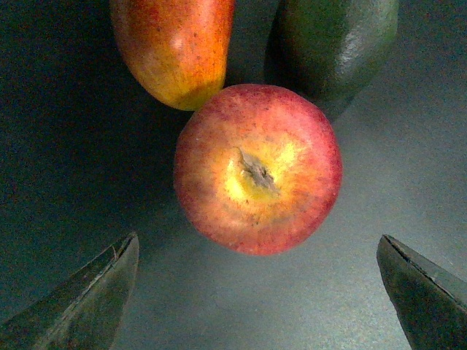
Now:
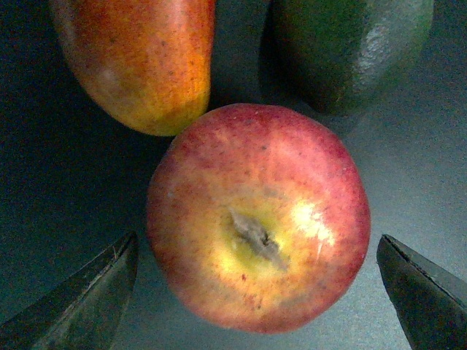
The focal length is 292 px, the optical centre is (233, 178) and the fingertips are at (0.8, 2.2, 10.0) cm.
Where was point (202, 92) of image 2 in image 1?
[220, 76]
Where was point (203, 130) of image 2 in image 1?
[223, 96]
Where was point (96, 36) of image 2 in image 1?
[146, 25]
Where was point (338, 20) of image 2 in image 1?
[325, 25]
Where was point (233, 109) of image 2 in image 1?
[244, 86]
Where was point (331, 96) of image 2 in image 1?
[319, 83]
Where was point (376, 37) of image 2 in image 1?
[352, 39]
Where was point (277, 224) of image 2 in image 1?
[273, 162]
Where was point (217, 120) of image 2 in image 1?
[233, 91]
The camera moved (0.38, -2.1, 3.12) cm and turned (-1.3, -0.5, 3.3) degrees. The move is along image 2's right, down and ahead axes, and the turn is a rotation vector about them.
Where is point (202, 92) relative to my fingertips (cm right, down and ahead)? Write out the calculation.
In image 1: (220, 76)
Lens distortion: small
With the camera's turn undone = (220, 76) rotated by (1.3, 0.5, -3.3) degrees = (216, 69)
Disparity in y = 69 - 92 = -23 px
Pixels from centre = 69 - 178 = -109 px
Depth = (focal length · move down - pixels from centre · move ahead) / disparity = (292 · (-2.1) - (-109) · 3.12) / (-23) = (-613.2 - (-340.08)) / (-23) = -273.12 / (-23) = 11.9 cm
Right of the camera = (x - centre x) · depth / focal length = (202 - 233) · 11.9 / 292 = -1.3 cm
Down from the camera = (y - centre y) · depth / focal length = (92 - 178) · 11.9 / 292 = -3.5 cm
Offset = (right, down, depth) - fingertips = (-1.3, -3.5, 11.9) - (0.8, 2.2, 10.0) = (-2.1, -5.7, 1.9) cm
Between the fingers? no
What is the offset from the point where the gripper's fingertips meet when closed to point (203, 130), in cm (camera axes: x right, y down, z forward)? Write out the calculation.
In image 1: (223, 96)
Lens distortion: small
With the camera's turn undone = (223, 96) rotated by (1.3, 0.5, -3.3) degrees = (221, 89)
Disparity in y = 89 - 130 = -41 px
Pixels from centre = 89 - 178 = -89 px
Depth = (focal length · move down - pixels from centre · move ahead) / disparity = (292 · (-2.1) - (-89) · 3.12) / (-41) = (-613.2 - (-277.68)) / (-41) = -335.52 / (-41) = 8.2 cm
Right of the camera = (x - centre x) · depth / focal length = (203 - 233) · 8.2 / 292 = -0.8 cm
Down from the camera = (y - centre y) · depth / focal length = (130 - 178) · 8.2 / 292 = -1.3 cm
Offset = (right, down, depth) - fingertips = (-0.8, -1.3, 8.2) - (0.8, 2.2, 10.0) = (-1.6, -3.5, -1.8) cm
Between the fingers? no
